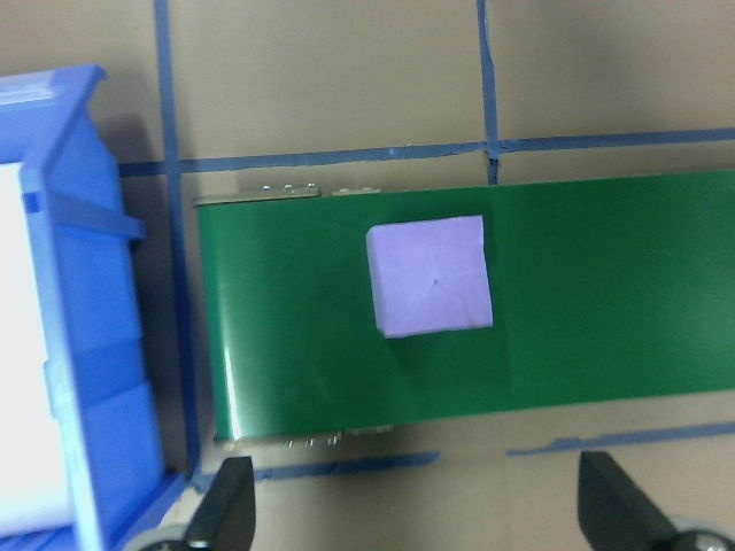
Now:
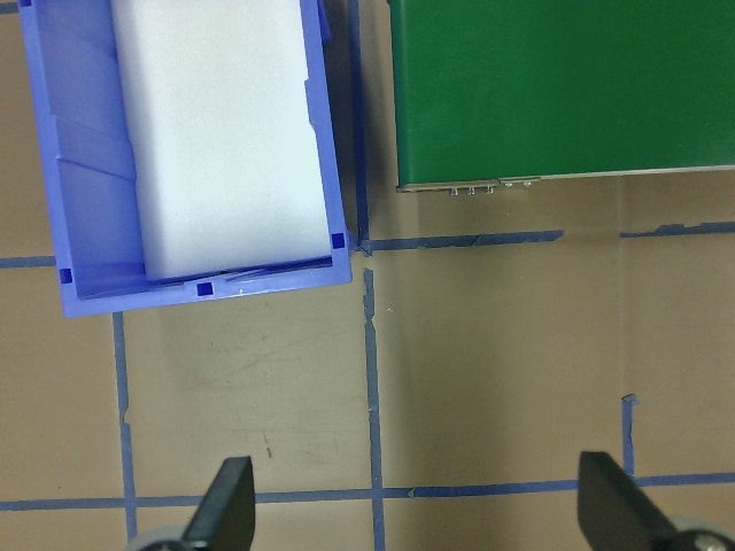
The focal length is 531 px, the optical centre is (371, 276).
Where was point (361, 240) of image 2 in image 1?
[191, 475]
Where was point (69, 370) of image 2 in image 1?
out of view
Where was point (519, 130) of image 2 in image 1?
[366, 368]
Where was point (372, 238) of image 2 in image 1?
[206, 471]
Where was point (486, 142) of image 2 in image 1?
[324, 385]
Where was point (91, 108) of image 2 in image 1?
out of view
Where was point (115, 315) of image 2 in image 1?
out of view
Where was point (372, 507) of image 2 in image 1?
out of view
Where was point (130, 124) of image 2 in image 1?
out of view
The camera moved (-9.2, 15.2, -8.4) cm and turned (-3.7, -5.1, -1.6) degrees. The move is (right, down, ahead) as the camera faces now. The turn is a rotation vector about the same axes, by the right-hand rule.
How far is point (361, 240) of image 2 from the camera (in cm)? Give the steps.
Same point in image 1: (191, 475)
Lens distortion: small
Corrected for the turn = (191, 475) rotated by (3.7, 5.1, 1.6) degrees = (241, 428)
Disparity in y = 428 - 240 = 188 px
Pixels from centre = 428 - 276 = 152 px
Depth = (focal length × move down - pixels from centre × move ahead) / disparity = (531 × 15.2 - 152 × (-8.4)) / 188 = (8071.2 - (-1276.8)) / 188 = 9348 / 188 = 49.7 cm
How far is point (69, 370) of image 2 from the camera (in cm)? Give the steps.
Same point in image 1: out of view, so can't triangulate
Depth by eye ≈ 51.8 cm
